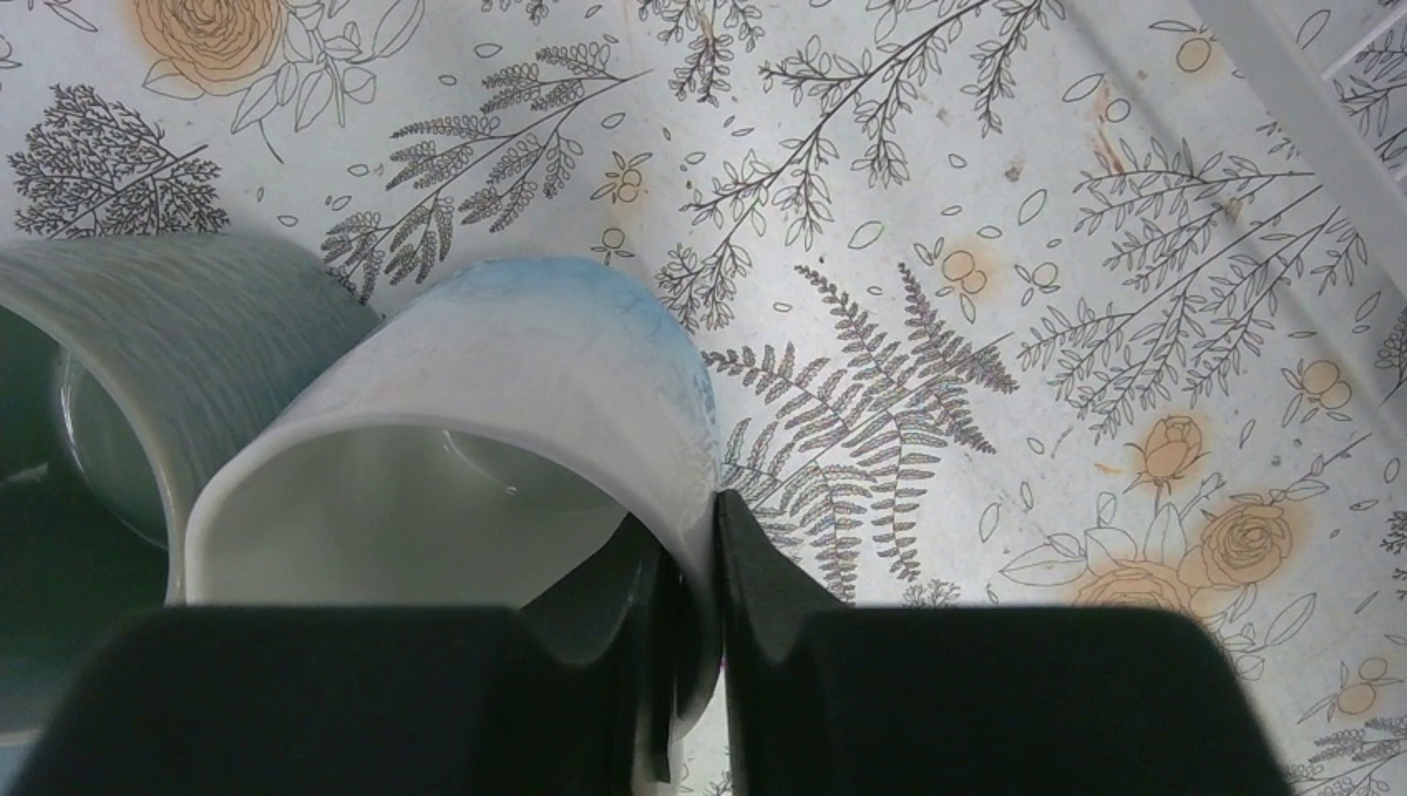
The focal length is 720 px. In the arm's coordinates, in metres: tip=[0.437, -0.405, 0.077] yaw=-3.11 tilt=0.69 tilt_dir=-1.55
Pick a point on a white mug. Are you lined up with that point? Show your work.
White mug: pixel (510, 422)
Spot straight below the gripper: (696, 495)
Gap right in the picture ≈ -0.029 m
Gap up in the picture ≈ 0.023 m
Picture right, in the arm's axes = (cos(yaw), sin(yaw)) = (cos(-3.11), sin(-3.11)) = (-1.000, -0.032)
Picture up, in the arm's axes = (-sin(yaw), cos(yaw)) = (0.032, -1.000)
Move = gap right × picture right + gap up × picture up = -0.029 × (-1.000, -0.032) + 0.023 × (0.032, -1.000) = (0.030, -0.022) m
Goal = tip + move = (0.437, -0.405) + (0.030, -0.022) = (0.467, -0.427) m
Distance to move = √(0.030² + (-0.022)²) = 0.037 m
Lined up (within 0.02 m)? 0.037 ≥ 0.02, so no
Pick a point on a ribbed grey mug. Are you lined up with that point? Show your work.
Ribbed grey mug: pixel (173, 330)
Spot straight below the gripper: (696, 495)
Gap right in the picture ≈ -0.099 m
Gap up in the picture ≈ 0.034 m
Picture right, in the arm's axes = (cos(yaw), sin(yaw)) = (cos(-3.11), sin(-3.11)) = (-1.000, -0.032)
Picture up, in the arm's axes = (-sin(yaw), cos(yaw)) = (0.032, -1.000)
Move = gap right × picture right + gap up × picture up = -0.099 × (-1.000, -0.032) + 0.034 × (0.032, -1.000) = (0.100, -0.031) m
Goal = tip + move = (0.437, -0.405) + (0.100, -0.031) = (0.537, -0.436) m
Distance to move = √(0.100² + (-0.031)²) = 0.105 m
Lined up (within 0.02 m)? 0.105 ≥ 0.02, so no
